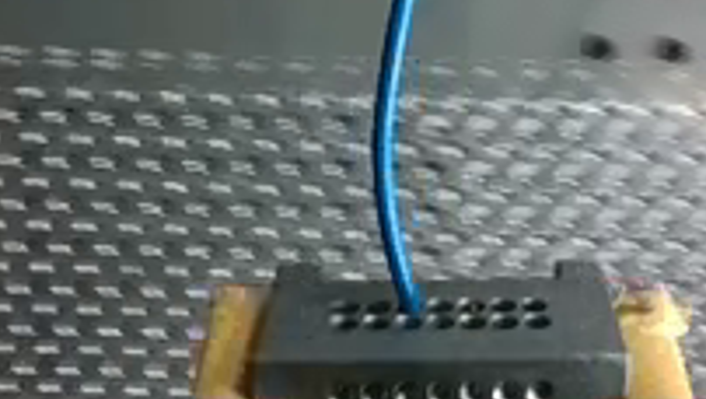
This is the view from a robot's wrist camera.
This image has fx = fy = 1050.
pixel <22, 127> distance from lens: 47.5 cm.
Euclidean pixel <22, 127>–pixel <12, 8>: 5.2 cm.
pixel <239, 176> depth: 47.3 cm.
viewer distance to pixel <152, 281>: 49.2 cm.
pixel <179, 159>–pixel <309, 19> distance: 8.6 cm.
